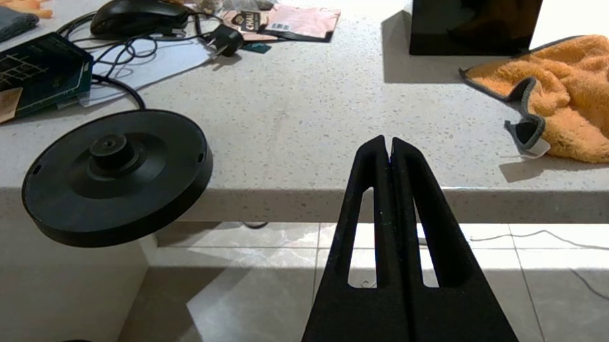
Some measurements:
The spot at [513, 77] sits 400 mm from the camera.
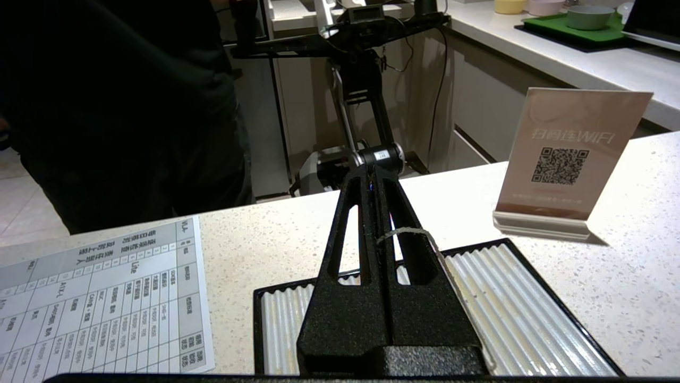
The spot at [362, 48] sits 1137 mm from the camera.
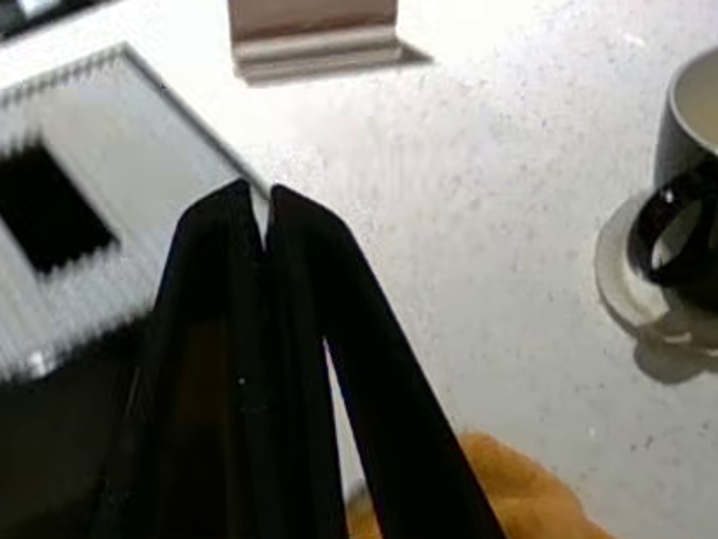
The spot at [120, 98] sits 409 mm from the camera.
